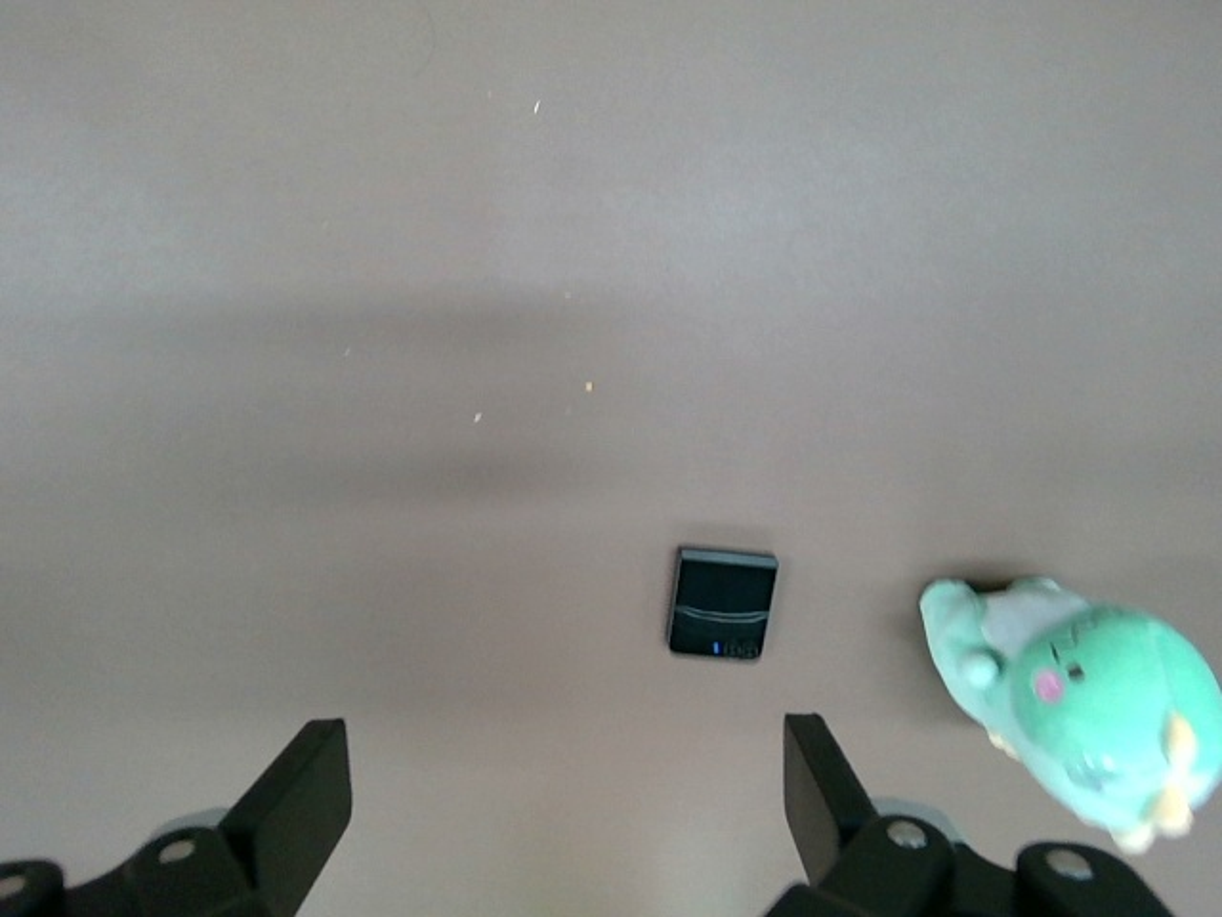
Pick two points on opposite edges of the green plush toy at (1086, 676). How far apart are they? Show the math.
Real span ≈ 11.6 cm
Endpoints: (1014, 758), (1144, 613)
Span in the image = √((1144 − 1014)² + (758 − 613)²) = 195 px
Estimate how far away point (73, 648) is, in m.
0.565
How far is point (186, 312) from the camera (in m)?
0.499
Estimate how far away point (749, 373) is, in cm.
50.8
